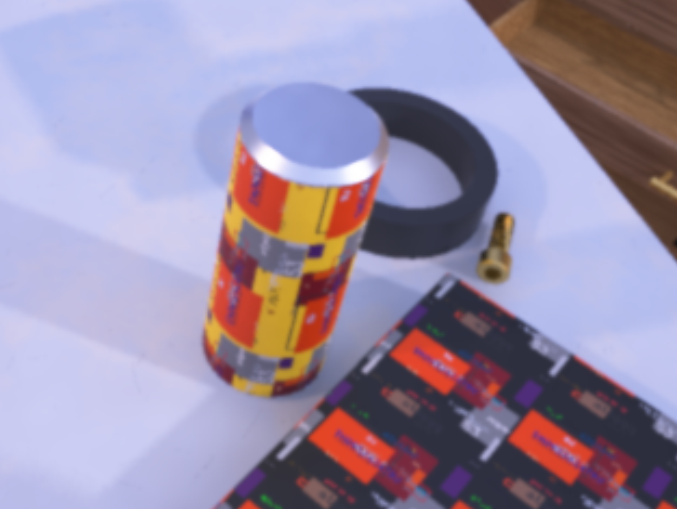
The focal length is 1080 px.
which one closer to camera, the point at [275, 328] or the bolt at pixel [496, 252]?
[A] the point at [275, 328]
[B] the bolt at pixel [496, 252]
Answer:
[A] the point at [275, 328]
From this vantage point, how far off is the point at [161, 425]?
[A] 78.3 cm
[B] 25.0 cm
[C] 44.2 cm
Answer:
[C] 44.2 cm
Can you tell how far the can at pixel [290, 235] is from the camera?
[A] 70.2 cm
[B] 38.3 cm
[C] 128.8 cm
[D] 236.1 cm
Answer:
[B] 38.3 cm
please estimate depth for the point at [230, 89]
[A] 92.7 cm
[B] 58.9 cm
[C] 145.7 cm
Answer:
[B] 58.9 cm
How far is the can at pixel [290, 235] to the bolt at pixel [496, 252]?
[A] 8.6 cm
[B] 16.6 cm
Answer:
[B] 16.6 cm
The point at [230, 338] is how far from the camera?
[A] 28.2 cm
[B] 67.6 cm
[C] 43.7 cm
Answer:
[C] 43.7 cm
